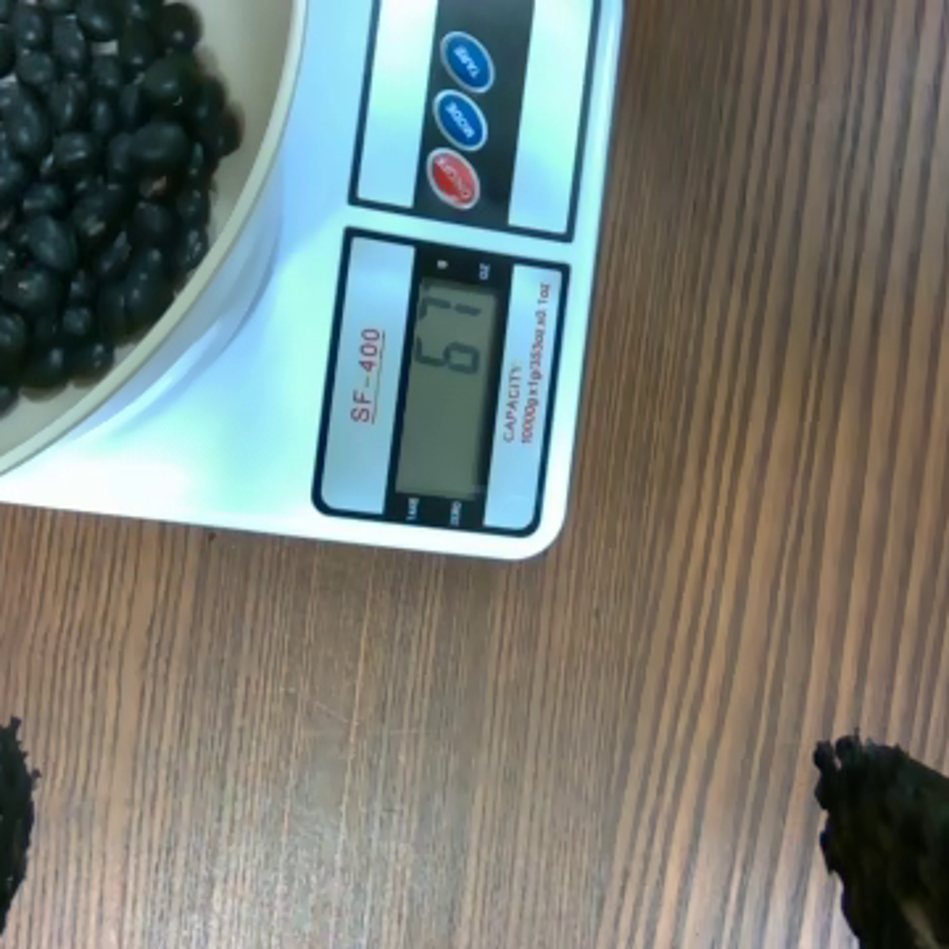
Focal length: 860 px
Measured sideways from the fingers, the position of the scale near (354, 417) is 2.1 cm to the left.
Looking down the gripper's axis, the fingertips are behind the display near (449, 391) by 12.2 cm.
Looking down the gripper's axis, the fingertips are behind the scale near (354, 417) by 11.6 cm.
